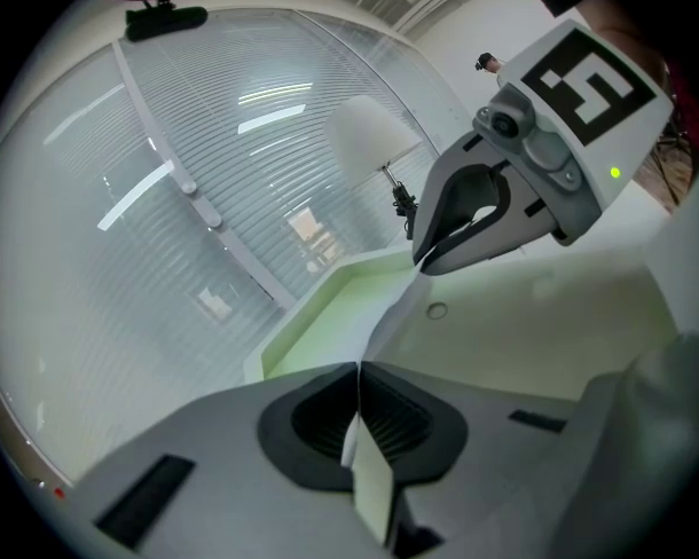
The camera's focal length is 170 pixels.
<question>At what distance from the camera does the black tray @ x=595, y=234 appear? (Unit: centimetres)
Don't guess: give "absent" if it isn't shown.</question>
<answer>absent</answer>
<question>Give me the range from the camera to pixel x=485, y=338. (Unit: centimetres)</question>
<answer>13.7</answer>
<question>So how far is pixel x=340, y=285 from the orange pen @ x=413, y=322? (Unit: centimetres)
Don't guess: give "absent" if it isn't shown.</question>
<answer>absent</answer>
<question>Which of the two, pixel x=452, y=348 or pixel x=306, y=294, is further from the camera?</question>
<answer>pixel x=306, y=294</answer>
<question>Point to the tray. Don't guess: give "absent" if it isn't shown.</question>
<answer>x=319, y=314</answer>
